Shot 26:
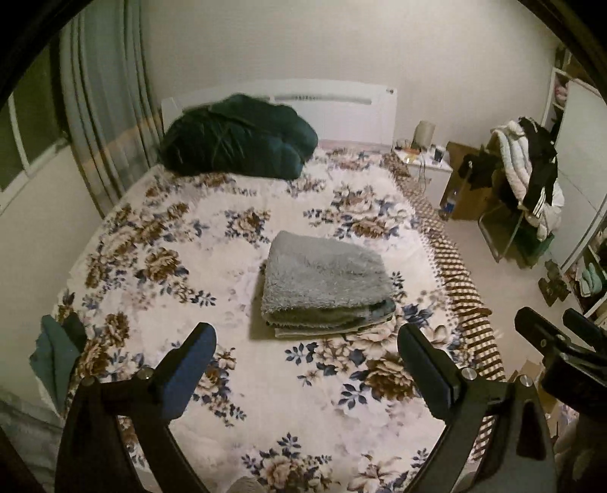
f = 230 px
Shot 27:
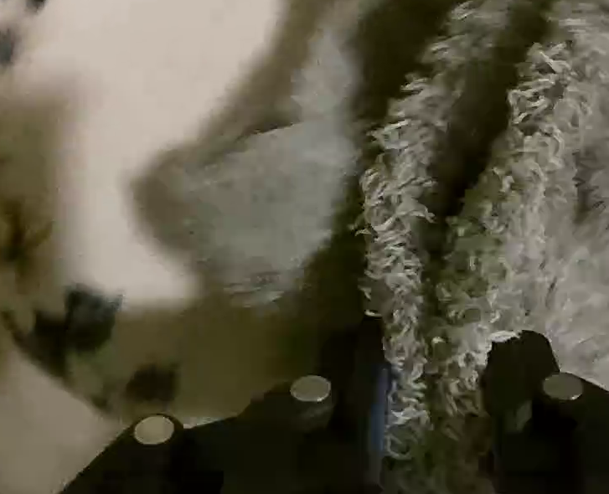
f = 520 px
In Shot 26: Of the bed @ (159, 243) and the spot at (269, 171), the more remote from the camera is the spot at (269, 171).
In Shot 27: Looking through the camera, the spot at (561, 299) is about fourteen centimetres away.
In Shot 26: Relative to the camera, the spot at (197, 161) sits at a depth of one hundred nine centimetres.
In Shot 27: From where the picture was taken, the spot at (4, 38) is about fourteen centimetres away.
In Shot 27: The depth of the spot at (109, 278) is fifteen centimetres.
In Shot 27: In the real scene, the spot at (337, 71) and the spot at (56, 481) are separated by seventeen centimetres, point to point.
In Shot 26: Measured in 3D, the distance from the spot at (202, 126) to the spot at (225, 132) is fifteen centimetres.
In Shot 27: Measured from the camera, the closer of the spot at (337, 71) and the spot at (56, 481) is the spot at (337, 71).
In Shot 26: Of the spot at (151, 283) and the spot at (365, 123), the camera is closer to the spot at (151, 283).
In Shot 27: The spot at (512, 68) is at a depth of eleven centimetres.
